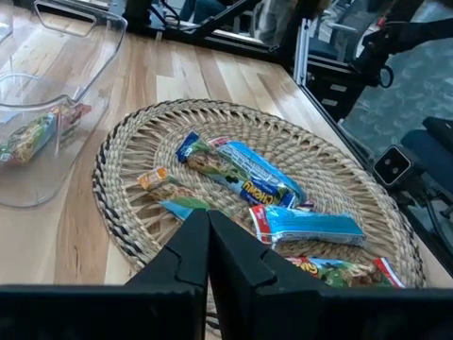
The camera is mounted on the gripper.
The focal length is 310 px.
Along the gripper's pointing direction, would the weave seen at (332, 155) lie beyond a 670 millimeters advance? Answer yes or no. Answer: No
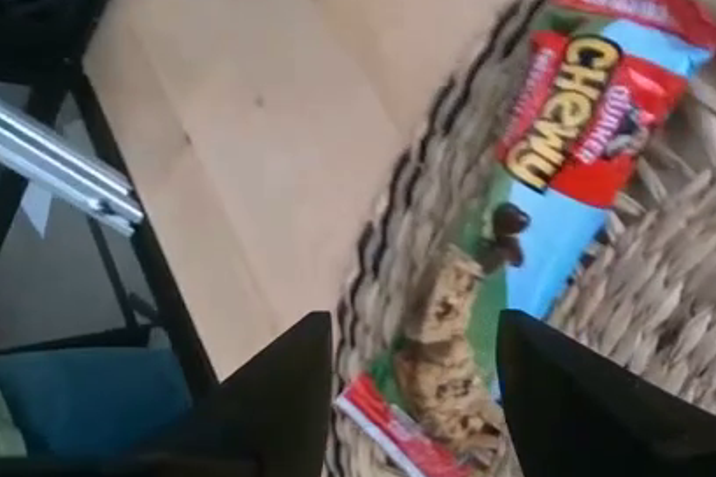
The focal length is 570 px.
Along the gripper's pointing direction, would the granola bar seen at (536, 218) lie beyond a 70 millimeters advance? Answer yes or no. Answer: No
